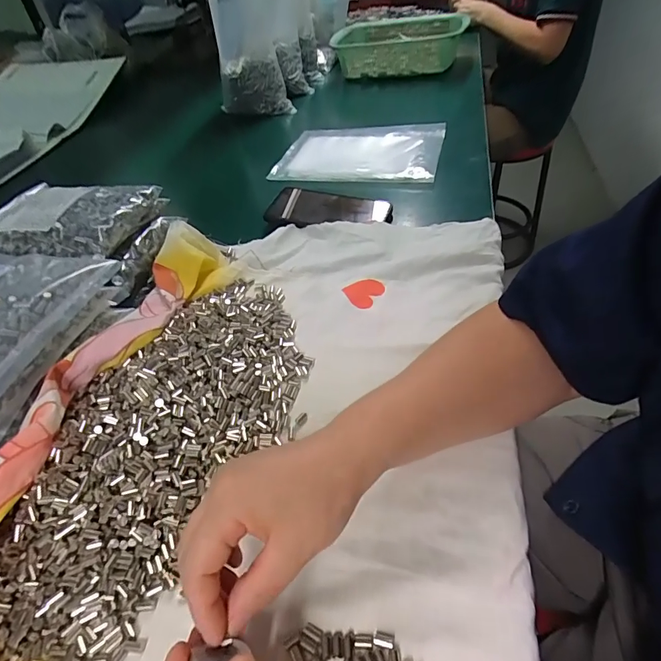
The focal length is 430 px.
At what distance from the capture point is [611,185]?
145.9 centimetres

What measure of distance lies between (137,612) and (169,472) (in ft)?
0.287

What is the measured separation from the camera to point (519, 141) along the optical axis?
4.015 ft

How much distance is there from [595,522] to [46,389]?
489 mm

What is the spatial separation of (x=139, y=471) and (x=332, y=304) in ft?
0.795

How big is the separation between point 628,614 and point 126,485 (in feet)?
1.356

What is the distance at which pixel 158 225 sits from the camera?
20.22 inches

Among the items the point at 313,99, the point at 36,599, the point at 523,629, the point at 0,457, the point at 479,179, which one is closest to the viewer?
the point at 523,629

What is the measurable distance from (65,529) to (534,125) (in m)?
1.360

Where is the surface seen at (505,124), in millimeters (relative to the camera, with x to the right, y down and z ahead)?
(474, -559, 1156)

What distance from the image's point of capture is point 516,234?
1538 mm

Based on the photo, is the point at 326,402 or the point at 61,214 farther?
the point at 61,214

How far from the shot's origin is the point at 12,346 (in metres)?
0.329

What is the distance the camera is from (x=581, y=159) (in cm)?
134.6

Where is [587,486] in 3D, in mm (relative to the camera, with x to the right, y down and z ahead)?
(249, 151, 413)

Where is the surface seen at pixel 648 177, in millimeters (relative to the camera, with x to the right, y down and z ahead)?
(1089, -524, 1458)

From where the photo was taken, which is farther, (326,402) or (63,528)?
(326,402)

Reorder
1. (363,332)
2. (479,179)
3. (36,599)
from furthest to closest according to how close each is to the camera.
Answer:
1. (479,179)
2. (363,332)
3. (36,599)

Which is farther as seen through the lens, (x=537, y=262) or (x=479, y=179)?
(x=479, y=179)

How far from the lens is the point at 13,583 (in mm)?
280

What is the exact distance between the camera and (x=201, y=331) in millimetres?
419

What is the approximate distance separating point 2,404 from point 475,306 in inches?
16.61

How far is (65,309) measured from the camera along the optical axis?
14.24 inches
